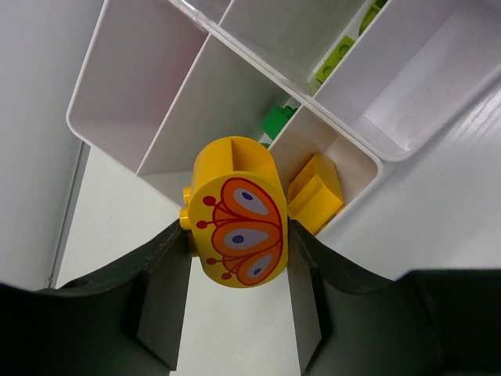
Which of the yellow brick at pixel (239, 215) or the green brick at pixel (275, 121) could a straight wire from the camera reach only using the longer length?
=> the green brick
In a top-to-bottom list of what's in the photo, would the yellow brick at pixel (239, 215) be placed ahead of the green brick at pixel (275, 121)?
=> no
